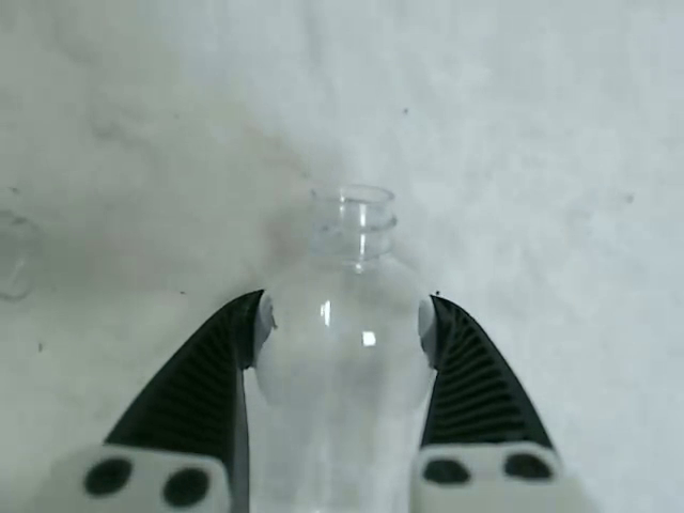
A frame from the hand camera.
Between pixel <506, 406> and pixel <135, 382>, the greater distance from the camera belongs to pixel <135, 382>.
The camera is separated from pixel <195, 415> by 9.1cm.
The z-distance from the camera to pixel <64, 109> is 13.1cm.
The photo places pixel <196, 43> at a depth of 12.8cm.
